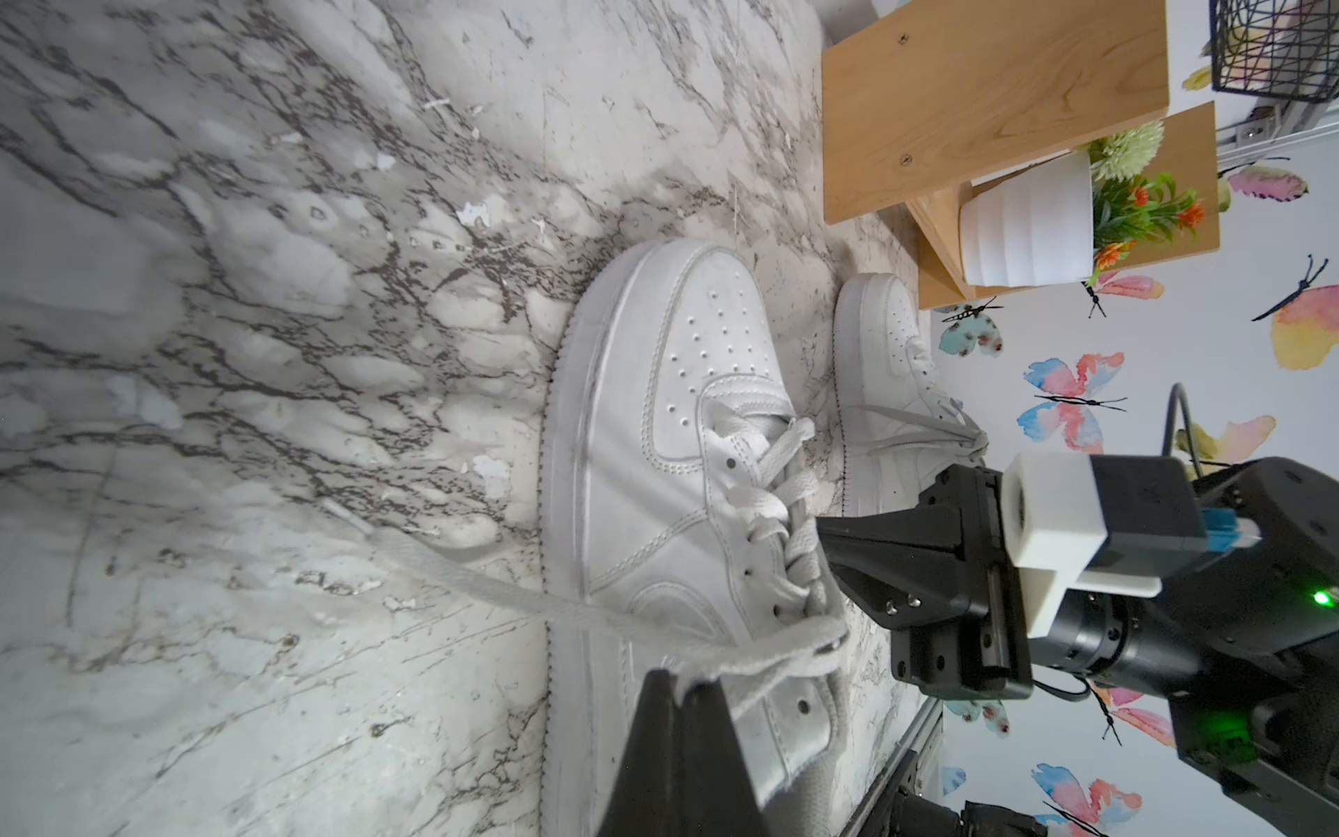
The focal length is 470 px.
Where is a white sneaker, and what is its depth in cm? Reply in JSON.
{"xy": [681, 538], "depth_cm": 15.9}
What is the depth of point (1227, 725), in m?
0.196
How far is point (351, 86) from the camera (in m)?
0.145
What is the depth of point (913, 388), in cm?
40.7
